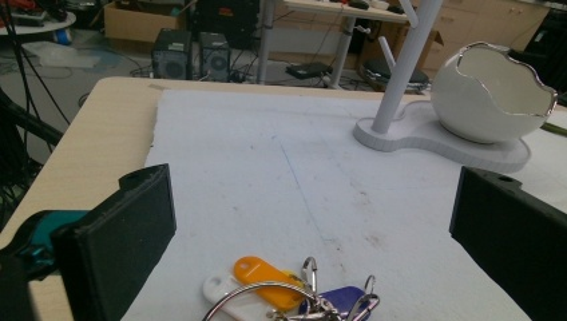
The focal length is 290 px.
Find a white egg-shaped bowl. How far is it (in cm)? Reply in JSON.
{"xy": [492, 102], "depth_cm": 32.4}
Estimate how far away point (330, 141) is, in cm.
34.8
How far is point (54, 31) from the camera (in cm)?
216.0
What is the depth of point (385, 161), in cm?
33.2
